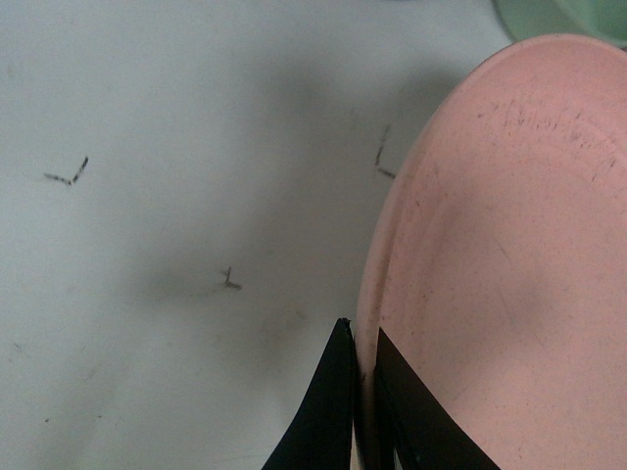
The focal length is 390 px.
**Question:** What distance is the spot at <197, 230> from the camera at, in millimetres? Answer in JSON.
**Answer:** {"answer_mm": 175}

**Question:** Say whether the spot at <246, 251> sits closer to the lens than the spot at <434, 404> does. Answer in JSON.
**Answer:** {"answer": false}

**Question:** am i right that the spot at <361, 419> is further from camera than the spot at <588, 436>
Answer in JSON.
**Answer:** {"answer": false}

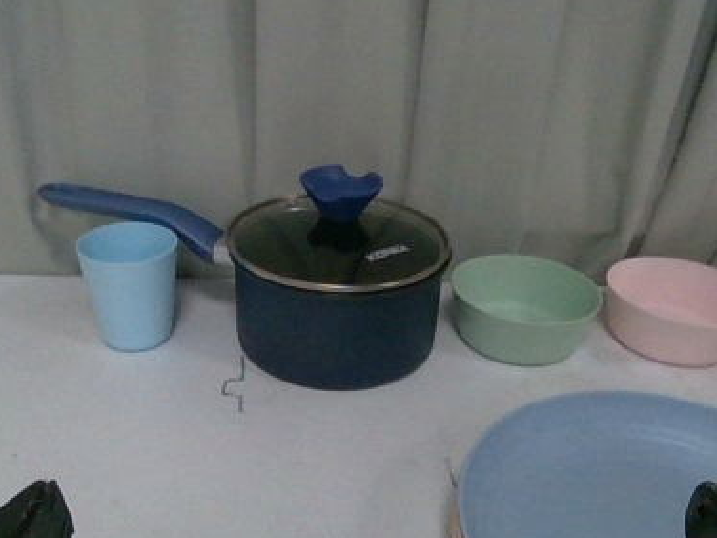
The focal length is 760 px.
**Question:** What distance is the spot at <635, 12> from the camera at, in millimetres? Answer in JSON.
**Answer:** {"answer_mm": 597}

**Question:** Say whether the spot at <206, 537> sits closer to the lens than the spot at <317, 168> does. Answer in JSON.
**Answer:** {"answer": true}

